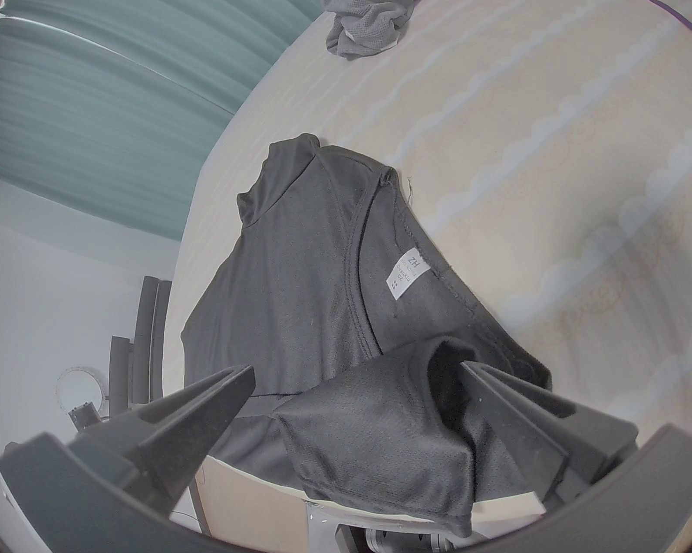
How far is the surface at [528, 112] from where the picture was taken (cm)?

10 centimetres

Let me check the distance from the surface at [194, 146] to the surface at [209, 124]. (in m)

0.25 metres

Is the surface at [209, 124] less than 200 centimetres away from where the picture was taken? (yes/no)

Yes

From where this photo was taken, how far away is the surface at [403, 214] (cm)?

15 centimetres

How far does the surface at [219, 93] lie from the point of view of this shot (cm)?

107 centimetres

